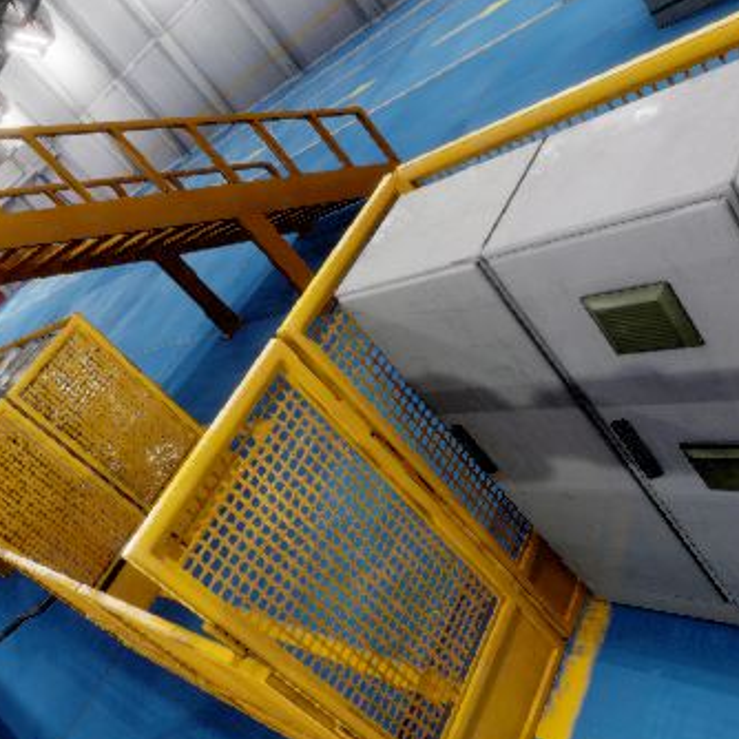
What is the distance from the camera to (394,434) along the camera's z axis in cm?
302

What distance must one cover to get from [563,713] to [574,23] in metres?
9.37

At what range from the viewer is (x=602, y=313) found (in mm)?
2143

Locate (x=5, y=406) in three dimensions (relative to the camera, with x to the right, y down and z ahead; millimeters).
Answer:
(-3073, 308, 5564)

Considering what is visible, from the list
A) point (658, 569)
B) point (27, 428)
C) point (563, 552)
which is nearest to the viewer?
point (658, 569)

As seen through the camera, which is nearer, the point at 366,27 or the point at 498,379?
the point at 498,379

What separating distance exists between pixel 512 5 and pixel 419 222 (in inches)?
466

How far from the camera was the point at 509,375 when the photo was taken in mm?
2614

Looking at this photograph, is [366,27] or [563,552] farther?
[366,27]

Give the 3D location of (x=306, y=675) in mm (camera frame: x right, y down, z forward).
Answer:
(-250, 1151, 2624)

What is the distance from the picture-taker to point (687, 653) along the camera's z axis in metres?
3.35

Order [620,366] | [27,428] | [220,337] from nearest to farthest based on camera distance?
[620,366]
[27,428]
[220,337]

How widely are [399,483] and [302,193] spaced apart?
620 cm

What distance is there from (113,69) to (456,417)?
2963 cm

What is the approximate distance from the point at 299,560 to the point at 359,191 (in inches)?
210

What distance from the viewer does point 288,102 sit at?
71.2 ft

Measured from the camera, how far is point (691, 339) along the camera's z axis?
6.88 feet

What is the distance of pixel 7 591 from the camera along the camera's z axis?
341 inches

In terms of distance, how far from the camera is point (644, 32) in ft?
27.8

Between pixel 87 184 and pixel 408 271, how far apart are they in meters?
7.70

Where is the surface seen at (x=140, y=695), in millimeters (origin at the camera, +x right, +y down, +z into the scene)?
(-1861, 2632, 5440)

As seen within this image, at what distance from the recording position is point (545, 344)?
2.45 metres

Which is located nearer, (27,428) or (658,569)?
(658,569)
